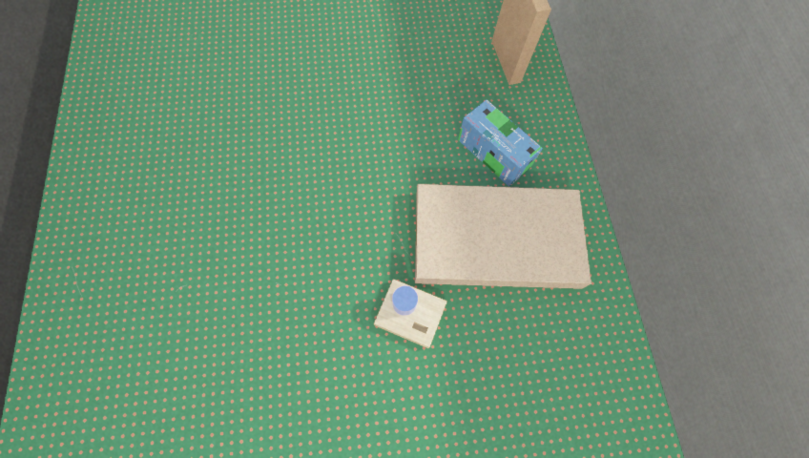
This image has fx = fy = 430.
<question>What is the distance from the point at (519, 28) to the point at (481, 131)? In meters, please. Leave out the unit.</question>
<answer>0.137</answer>
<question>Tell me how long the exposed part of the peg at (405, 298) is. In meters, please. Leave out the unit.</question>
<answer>0.025</answer>
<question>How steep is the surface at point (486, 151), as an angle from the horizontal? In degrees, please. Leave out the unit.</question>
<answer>90</answer>
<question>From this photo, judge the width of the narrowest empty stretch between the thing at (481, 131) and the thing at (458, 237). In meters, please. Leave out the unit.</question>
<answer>0.013</answer>
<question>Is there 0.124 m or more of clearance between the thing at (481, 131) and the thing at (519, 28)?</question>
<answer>no</answer>
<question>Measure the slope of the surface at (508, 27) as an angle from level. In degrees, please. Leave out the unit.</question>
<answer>90</answer>
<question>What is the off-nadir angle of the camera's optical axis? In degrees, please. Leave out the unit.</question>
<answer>21</answer>
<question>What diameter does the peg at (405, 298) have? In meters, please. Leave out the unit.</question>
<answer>0.026</answer>
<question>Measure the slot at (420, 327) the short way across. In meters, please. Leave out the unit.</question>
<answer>0.007</answer>
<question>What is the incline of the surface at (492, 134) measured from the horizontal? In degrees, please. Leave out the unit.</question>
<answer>1</answer>
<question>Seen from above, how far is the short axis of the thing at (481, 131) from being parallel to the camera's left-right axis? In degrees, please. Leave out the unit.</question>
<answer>47</answer>
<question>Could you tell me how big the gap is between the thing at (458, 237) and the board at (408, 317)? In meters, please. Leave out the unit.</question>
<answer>0.007</answer>
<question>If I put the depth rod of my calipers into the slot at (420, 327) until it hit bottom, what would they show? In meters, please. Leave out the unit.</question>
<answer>0.009</answer>
